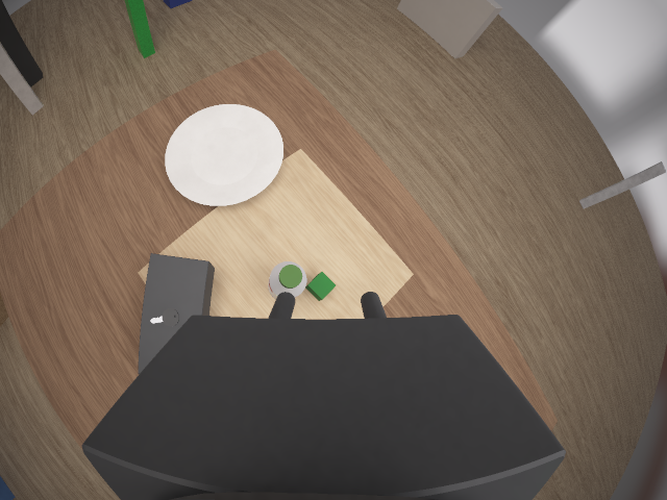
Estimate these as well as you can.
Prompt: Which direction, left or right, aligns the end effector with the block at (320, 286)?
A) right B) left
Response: B

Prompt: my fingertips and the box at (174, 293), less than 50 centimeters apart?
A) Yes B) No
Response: A

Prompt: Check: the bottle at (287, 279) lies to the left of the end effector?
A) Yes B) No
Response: A

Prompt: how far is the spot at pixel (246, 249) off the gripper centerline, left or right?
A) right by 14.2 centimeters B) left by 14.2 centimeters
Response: B

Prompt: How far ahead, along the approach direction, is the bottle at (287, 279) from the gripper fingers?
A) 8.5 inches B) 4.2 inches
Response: A

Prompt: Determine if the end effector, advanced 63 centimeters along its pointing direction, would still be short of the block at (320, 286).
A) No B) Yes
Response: A

